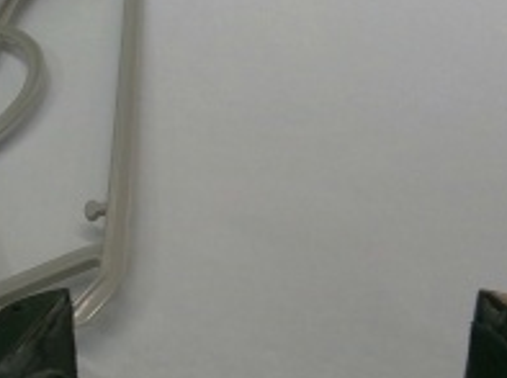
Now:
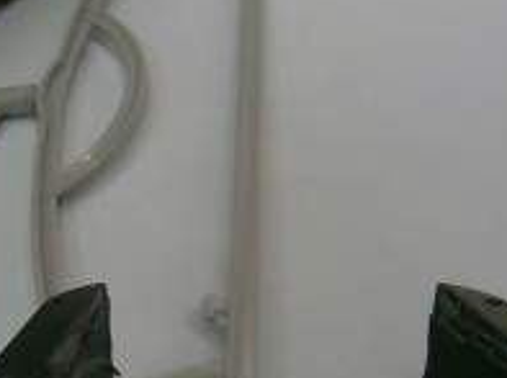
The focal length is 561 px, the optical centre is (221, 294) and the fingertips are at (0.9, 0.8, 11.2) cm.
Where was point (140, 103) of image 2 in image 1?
[39, 88]
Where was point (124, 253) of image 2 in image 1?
[25, 191]
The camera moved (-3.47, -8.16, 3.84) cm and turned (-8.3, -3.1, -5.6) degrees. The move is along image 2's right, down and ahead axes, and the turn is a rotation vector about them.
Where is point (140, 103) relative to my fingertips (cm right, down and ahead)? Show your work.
Match in image 1: (39, 88)
Lens distortion: small
Without the rotation = (39, 88) rotated by (8.3, 3.1, 5.6) degrees = (87, -23)
Shift in y = -23 - 103 = -126 px
Pixels from centre = -23 - 294 = -317 px
Depth = (focal length * move down - pixels from centre * move ahead) / shift = (561 * (-8.16) - (-317) * 3.84) / (-126) = (-4577.76 - (-1217.28)) / (-126) = -3360.48 / (-126) = 26.7 cm
Right of the camera = (x - centre x) * depth / focal length = (140 - 221) * 26.7 / 561 = -3.9 cm
Down from the camera = (y - centre y) * depth / focal length = (103 - 294) * 26.7 / 561 = -9.1 cm
Offset = (right, down, depth) - fingertips = (-3.9, -9.1, 26.7) - (0.9, 0.8, 11.2) = (-4.8, -9.9, 15.5) cm
Between the fingers? no
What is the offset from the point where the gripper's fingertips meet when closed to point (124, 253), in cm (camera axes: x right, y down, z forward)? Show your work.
Match in image 1: (25, 191)
Lens distortion: small
Without the rotation = (25, 191) rotated by (8.3, 3.1, 5.6) degrees = (66, 89)
Shift in y = 89 - 253 = -164 px
Pixels from centre = 89 - 294 = -205 px
Depth = (focal length * move down - pixels from centre * move ahead) / shift = (561 * (-8.16) - (-205) * 3.84) / (-164) = (-4577.76 - (-787.2)) / (-164) = -3790.56 / (-164) = 23.1 cm
Right of the camera = (x - centre x) * depth / focal length = (124 - 221) * 23.1 / 561 = -4.0 cm
Down from the camera = (y - centre y) * depth / focal length = (253 - 294) * 23.1 / 561 = -1.7 cm
Offset = (right, down, depth) - fingertips = (-4.0, -1.7, 23.1) - (0.9, 0.8, 11.2) = (-4.9, -2.5, 11.9) cm
Between the fingers? no
